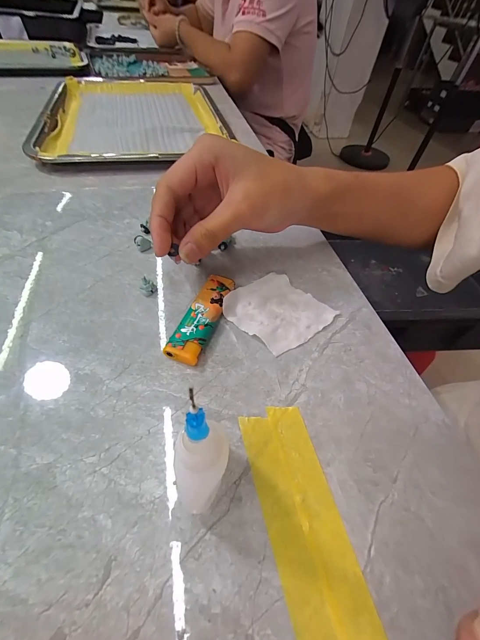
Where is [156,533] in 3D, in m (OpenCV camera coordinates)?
(-0.038, 0.097, 0.121)

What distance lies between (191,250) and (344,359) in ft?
0.427

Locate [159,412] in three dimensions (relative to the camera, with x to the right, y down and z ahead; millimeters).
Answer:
(-47, 53, 156)

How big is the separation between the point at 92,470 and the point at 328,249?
0.256m

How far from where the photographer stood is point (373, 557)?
122 millimetres

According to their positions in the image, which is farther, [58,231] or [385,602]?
[58,231]

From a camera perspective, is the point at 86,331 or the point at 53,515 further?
the point at 86,331

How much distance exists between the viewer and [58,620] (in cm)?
10.3

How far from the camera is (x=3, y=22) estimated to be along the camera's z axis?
0.635m

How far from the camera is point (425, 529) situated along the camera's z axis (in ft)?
0.428

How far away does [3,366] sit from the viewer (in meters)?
0.167

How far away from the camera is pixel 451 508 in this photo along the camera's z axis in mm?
137

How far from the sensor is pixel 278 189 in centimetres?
17.7

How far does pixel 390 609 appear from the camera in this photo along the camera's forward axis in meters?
0.112

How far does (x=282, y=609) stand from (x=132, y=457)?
0.303ft

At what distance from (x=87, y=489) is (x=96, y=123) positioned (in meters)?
0.501

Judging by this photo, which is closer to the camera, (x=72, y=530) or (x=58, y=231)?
(x=72, y=530)

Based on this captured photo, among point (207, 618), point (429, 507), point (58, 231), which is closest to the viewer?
point (207, 618)

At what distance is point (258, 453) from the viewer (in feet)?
0.478

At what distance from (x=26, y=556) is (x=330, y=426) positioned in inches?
6.12

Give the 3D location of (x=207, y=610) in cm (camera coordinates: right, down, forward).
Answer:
(-1.3, 11.7, 10.7)

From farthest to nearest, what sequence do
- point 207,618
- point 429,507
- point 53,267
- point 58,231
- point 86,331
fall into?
point 58,231, point 53,267, point 86,331, point 429,507, point 207,618
